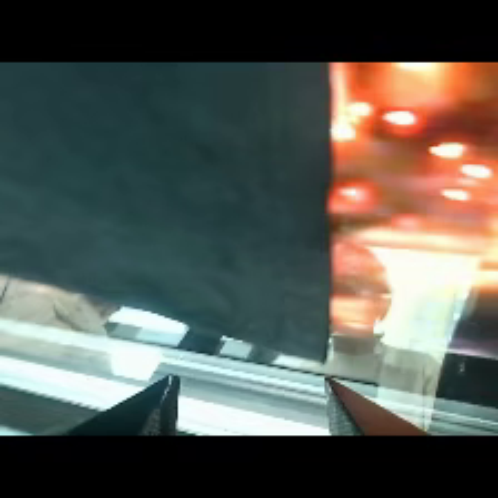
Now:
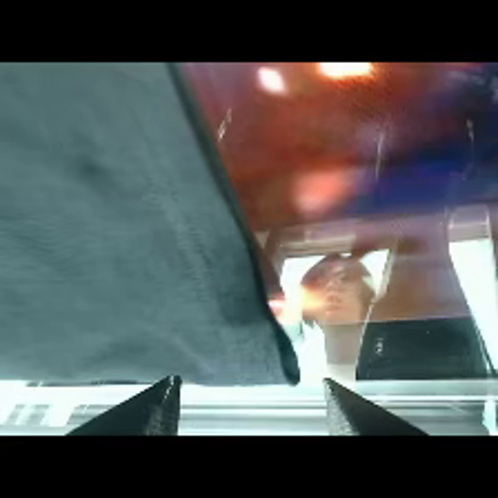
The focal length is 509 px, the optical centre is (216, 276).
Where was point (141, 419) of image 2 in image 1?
on the gripper
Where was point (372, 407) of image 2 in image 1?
on the gripper
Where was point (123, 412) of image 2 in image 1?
on the gripper
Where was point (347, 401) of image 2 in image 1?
on the gripper
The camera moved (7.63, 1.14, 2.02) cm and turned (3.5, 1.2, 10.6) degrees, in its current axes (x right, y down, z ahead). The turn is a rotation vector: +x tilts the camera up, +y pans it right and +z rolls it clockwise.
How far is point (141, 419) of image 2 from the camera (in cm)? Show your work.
In image 1: it moves with the camera, so can't triangulate
Depth ≈ 15.1 cm
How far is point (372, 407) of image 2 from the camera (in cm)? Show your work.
In image 1: it moves with the camera, so can't triangulate
Depth ≈ 15.9 cm
